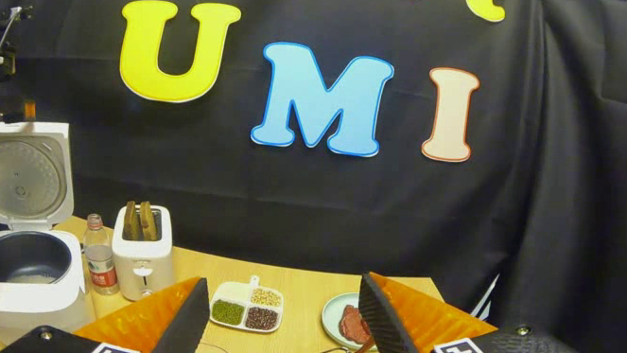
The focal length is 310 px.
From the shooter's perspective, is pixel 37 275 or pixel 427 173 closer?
pixel 37 275

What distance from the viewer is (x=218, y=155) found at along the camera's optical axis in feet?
2.455

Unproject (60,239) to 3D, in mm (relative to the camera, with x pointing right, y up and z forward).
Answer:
(-485, -155, 426)

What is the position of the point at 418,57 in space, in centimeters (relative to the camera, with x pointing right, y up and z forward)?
(29.0, 35.3, 72.2)

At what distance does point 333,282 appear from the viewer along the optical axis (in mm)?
748

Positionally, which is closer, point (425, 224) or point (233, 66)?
point (233, 66)

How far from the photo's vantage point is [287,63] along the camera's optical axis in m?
0.692

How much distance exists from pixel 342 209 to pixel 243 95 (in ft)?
1.426

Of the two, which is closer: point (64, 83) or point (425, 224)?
point (64, 83)

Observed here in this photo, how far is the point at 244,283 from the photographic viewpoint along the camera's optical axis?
689 millimetres

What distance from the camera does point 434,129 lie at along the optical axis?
0.786m

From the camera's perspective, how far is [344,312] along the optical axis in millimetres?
623

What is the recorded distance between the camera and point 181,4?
59.6 centimetres

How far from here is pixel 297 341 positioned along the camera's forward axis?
0.534m

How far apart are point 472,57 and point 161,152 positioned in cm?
92.8

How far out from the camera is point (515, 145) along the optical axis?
0.825 meters

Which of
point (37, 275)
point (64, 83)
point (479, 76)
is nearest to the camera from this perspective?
point (37, 275)

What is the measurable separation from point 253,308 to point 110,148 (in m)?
0.601

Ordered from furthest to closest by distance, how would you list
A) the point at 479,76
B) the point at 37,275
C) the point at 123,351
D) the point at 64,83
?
the point at 479,76
the point at 64,83
the point at 37,275
the point at 123,351

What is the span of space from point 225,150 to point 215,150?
0.027 meters

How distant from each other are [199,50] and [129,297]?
676 mm

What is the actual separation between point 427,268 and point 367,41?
0.809m

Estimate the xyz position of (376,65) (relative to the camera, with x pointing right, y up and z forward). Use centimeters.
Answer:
(16.9, 31.6, 71.8)
